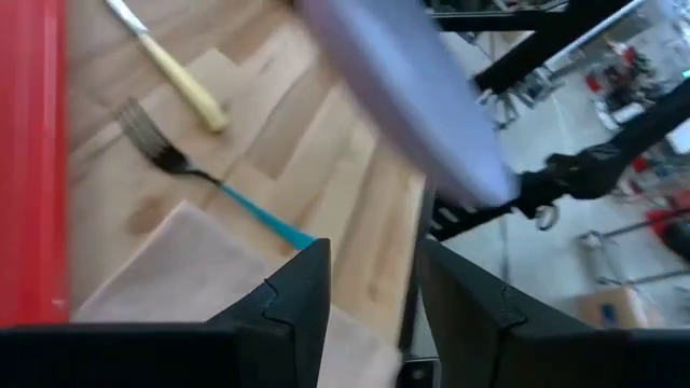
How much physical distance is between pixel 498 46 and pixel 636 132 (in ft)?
12.278

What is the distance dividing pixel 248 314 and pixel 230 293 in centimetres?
21.7

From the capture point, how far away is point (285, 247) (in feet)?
1.035

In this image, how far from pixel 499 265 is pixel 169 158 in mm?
2474

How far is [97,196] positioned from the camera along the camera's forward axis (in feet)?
0.788

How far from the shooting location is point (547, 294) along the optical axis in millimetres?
2618

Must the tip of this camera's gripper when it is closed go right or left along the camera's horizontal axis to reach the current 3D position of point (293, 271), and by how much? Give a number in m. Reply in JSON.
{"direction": "left", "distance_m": 0.023}

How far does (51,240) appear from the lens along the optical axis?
0.640ft

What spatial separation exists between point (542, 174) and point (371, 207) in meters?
0.409

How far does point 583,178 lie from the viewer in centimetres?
59.0

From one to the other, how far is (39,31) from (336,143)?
0.280m

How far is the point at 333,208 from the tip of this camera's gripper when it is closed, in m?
0.267

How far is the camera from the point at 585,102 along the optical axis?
5097mm

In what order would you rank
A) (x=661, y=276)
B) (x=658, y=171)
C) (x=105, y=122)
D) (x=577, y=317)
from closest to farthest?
(x=105, y=122) < (x=577, y=317) < (x=661, y=276) < (x=658, y=171)

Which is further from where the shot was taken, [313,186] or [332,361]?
[313,186]

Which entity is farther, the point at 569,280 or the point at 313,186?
the point at 569,280

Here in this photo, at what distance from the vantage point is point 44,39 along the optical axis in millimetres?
248

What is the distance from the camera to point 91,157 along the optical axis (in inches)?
9.77

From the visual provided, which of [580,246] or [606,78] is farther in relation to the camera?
[606,78]

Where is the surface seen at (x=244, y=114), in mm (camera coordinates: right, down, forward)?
(-105, -84, 355)

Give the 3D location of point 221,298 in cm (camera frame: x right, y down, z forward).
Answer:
(-9.2, 7.4, 25.6)

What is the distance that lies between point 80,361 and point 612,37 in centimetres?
549.0

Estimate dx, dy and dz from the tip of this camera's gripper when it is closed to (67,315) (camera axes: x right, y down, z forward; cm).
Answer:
(-16.2, 4.5, 7.8)

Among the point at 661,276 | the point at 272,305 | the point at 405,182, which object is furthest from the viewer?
the point at 661,276

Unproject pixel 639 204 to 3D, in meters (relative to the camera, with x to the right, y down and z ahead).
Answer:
(3.417, 0.082, 4.031)

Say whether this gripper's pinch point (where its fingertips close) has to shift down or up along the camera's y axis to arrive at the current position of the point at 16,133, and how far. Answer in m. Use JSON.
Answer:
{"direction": "up", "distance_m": 0.061}

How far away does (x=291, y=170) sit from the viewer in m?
0.362
